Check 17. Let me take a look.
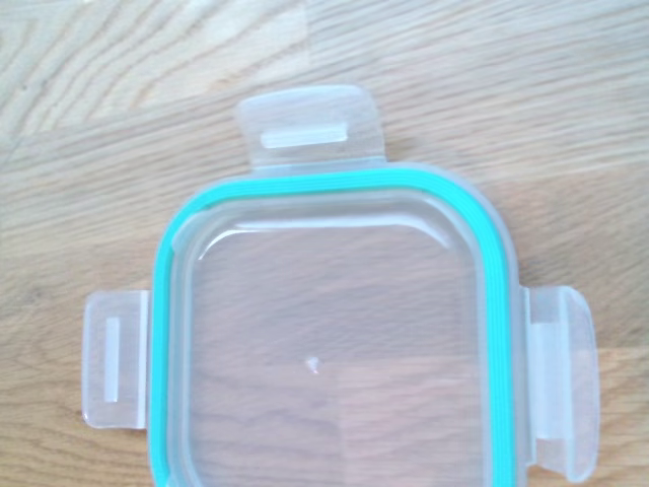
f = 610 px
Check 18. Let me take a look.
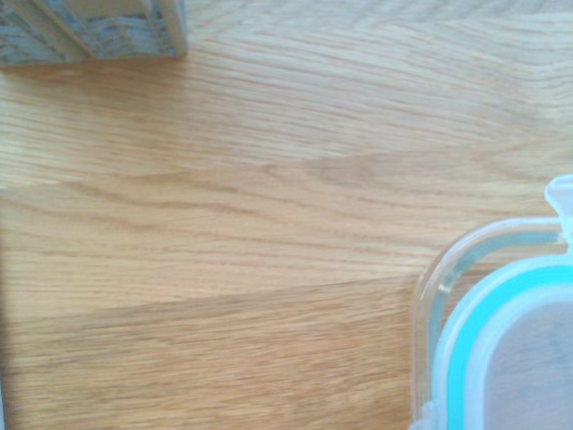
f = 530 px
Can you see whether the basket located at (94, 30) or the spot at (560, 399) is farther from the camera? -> the spot at (560, 399)
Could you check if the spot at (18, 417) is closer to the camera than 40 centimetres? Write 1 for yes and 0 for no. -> 1
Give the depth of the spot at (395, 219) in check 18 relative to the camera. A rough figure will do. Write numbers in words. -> twenty-two centimetres
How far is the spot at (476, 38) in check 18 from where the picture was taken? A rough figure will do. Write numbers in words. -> twenty-two centimetres
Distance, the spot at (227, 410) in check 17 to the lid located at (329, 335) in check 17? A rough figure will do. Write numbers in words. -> five centimetres
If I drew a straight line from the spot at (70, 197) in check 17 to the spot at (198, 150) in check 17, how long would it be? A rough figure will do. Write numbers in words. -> six centimetres
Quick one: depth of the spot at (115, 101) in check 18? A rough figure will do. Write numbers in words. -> twenty-one centimetres
